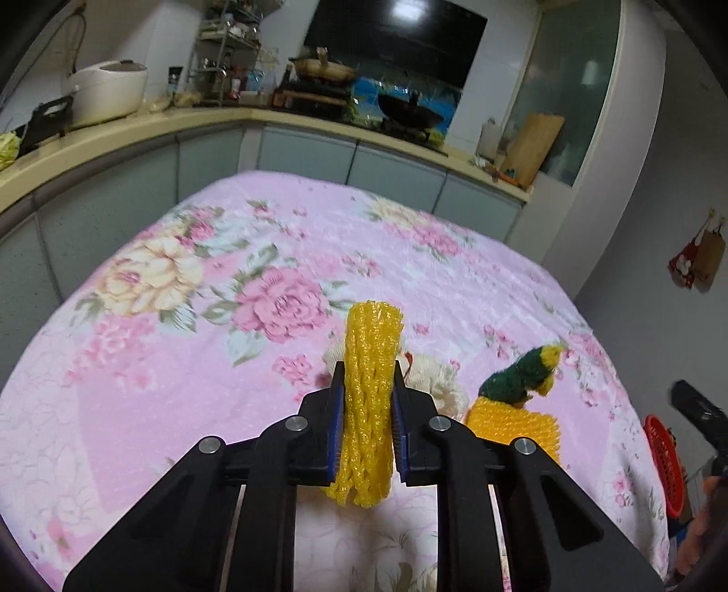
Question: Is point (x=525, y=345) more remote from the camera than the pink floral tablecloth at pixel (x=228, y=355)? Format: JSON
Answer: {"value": true}

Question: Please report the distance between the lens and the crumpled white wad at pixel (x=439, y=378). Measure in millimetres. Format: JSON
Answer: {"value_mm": 156}

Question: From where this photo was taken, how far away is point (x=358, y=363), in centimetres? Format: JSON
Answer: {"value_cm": 10.8}

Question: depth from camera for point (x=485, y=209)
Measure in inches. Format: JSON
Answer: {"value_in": 41.2}

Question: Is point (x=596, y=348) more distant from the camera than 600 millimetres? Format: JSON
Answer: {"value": false}

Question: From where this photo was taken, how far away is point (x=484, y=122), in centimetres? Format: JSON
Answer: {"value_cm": 125.2}

